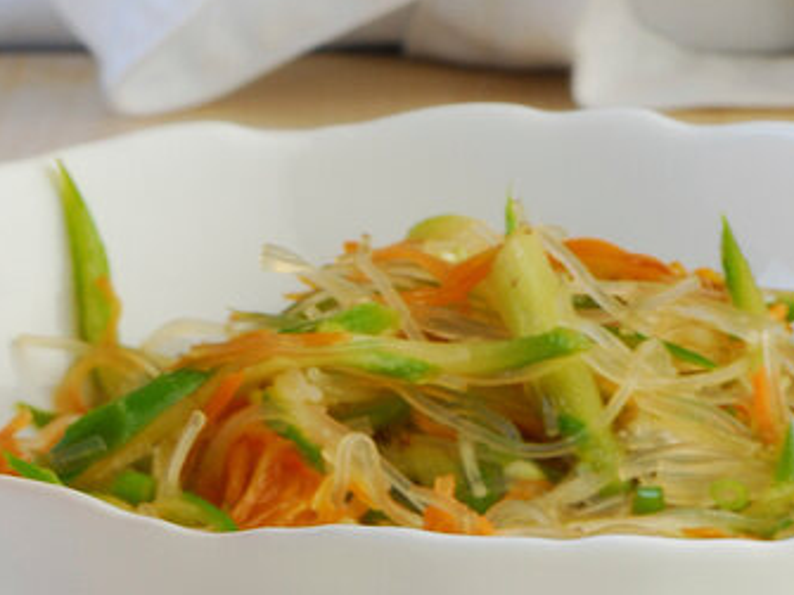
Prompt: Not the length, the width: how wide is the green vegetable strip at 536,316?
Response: 0.8 cm.

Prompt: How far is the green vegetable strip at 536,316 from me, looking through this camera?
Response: 57.5 cm.

